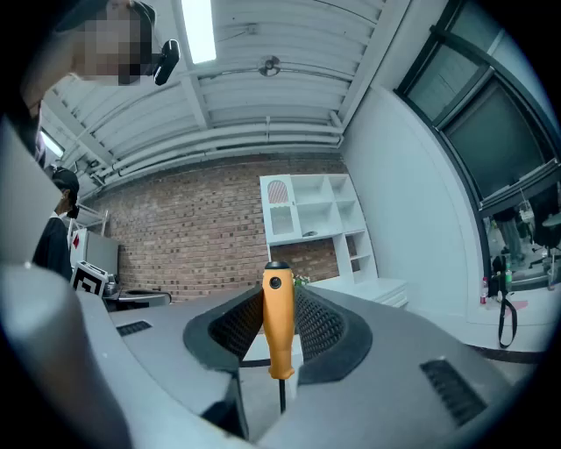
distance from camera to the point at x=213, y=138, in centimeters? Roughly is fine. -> 140cm
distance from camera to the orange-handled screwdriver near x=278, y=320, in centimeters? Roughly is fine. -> 10cm
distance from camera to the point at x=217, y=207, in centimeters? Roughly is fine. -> 145cm
